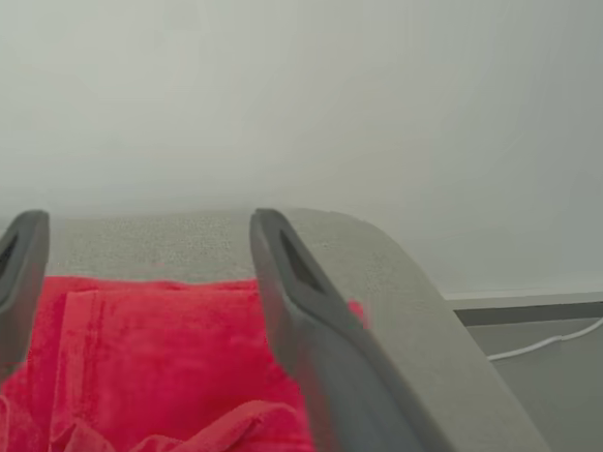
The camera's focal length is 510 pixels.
Of the two, the spot at (x=60, y=186) and the spot at (x=78, y=347), which one is farther back?
The spot at (x=60, y=186) is further.
Distance of the garment at (x=154, y=379) relative to the spot at (x=78, y=347)?
It's about 3.6 cm.
From this vantage point, how far off is the garment at (x=154, y=379)?
Roughly 21.8 cm from the viewpoint.
camera-to-spot at (x=381, y=262) minus camera-to-spot at (x=52, y=408)?
Estimated 27.1 cm.
The spot at (x=272, y=412) — depth?
Maybe 21.2 cm.
